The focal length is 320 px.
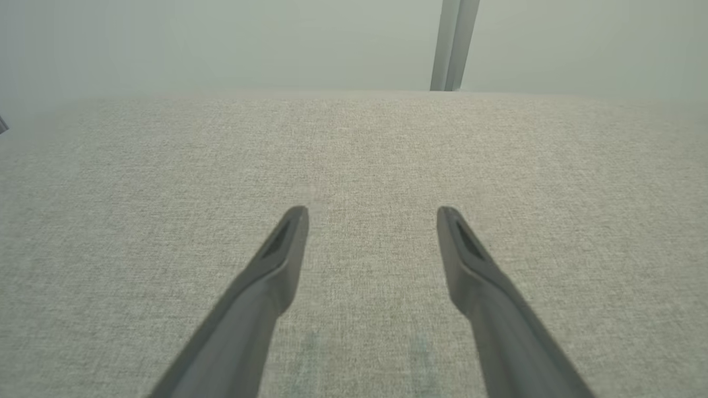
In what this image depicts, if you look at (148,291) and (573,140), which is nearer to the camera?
(148,291)

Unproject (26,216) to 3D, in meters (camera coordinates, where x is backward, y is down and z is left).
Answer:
(-0.206, 0.012, 0.213)

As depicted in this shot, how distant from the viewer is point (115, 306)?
15.8cm

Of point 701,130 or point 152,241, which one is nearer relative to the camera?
point 152,241

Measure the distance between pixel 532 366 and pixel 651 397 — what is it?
126 millimetres

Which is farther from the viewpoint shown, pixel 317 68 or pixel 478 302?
pixel 317 68

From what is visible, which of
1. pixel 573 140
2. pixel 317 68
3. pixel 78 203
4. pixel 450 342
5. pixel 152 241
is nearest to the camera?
pixel 450 342

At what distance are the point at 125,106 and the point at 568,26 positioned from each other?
0.757m

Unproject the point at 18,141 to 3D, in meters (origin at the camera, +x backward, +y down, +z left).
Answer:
(-0.296, -0.054, 0.317)

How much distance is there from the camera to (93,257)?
0.589 ft

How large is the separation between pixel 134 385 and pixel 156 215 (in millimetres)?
103

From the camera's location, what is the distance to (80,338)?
0.146m

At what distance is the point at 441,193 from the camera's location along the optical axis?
0.216 m

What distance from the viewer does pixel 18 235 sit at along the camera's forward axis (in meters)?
0.193

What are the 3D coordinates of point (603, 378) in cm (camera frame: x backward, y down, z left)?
(-13.1, 7.8, -10.7)

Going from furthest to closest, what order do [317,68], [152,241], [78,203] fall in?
[317,68] → [78,203] → [152,241]

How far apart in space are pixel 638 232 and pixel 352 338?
18.5cm

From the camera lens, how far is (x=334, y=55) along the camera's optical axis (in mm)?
623

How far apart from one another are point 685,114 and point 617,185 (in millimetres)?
226

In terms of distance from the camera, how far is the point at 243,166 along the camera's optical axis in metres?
0.241

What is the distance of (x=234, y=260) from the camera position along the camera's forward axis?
17.7 centimetres

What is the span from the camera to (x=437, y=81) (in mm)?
670

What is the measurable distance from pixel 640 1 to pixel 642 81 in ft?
0.585
